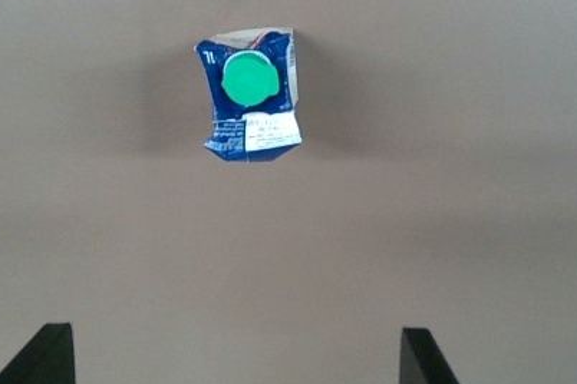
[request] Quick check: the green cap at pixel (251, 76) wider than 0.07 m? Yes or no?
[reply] no
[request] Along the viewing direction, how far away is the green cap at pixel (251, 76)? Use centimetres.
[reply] 33.5 cm
